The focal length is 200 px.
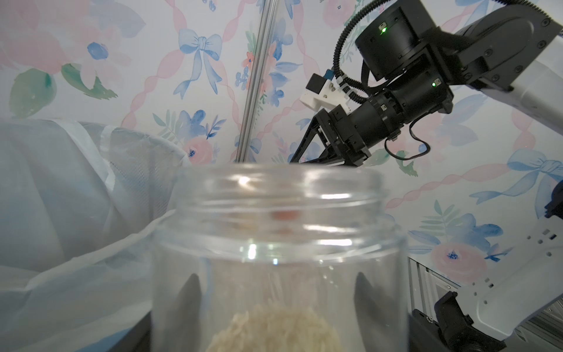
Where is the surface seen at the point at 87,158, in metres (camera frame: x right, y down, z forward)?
(-0.244, -0.026, 0.253)

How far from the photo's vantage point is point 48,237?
23.9 centimetres

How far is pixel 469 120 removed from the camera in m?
0.50

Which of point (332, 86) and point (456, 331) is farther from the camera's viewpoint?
point (456, 331)

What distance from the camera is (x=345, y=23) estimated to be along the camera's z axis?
22.60 inches

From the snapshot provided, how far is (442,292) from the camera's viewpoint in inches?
22.90

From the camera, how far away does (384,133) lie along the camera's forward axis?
26.1cm

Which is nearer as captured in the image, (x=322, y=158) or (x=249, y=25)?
(x=322, y=158)

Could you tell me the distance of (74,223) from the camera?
26.7 centimetres

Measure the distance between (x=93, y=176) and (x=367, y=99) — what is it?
14.96 inches

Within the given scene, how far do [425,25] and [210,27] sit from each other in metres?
0.51

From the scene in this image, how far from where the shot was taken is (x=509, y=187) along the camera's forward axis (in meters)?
0.50

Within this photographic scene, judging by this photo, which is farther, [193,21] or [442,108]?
[193,21]

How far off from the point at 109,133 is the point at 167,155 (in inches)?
3.14

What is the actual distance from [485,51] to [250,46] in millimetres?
640

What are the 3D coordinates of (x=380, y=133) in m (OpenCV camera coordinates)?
(0.136, -0.057, 0.260)

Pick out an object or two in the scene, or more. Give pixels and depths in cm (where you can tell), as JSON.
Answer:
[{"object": "rice", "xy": [273, 329], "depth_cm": 6.3}, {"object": "open jar", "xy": [280, 243]}]

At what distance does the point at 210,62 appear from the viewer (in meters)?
0.57
